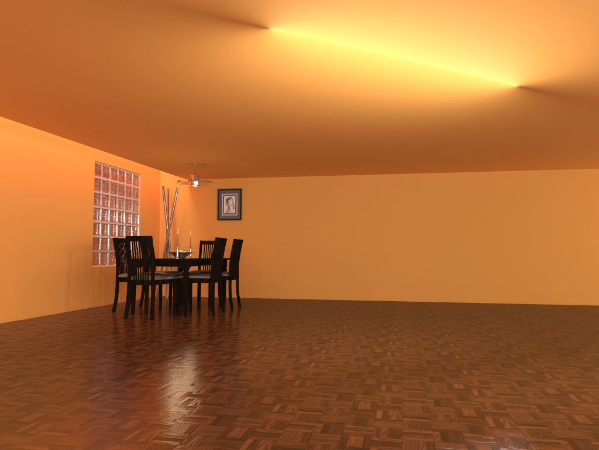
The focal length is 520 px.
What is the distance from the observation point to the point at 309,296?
7.20 m

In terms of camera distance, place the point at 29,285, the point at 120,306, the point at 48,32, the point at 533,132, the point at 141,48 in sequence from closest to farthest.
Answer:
the point at 48,32 → the point at 141,48 → the point at 533,132 → the point at 29,285 → the point at 120,306

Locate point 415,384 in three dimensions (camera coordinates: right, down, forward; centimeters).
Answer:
(57, 78, 254)

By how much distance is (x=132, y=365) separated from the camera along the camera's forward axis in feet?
9.69

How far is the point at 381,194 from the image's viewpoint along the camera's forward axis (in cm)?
708

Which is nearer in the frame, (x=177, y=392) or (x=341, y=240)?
(x=177, y=392)

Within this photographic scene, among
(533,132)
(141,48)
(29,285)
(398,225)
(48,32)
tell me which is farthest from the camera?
(398,225)

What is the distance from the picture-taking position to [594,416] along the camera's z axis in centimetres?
205

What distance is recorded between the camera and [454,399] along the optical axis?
2286mm

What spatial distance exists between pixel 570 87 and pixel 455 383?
209cm

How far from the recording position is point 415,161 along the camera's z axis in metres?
6.07

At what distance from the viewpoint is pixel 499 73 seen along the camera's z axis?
3099 millimetres

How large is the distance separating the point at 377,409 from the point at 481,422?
1.33 feet

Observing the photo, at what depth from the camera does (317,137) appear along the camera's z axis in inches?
190

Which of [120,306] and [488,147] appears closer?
[488,147]

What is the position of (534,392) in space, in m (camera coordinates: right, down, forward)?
(1.08, 0.77, 2.40)

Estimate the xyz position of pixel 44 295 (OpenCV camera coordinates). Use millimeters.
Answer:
(-2569, 705, 5232)

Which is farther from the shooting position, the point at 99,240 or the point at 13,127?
the point at 99,240

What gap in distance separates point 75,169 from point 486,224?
16.7 feet

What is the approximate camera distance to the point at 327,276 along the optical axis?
7161 mm

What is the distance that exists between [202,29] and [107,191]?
435cm

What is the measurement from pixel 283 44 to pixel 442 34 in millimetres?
798

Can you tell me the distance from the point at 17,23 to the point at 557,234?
630 cm
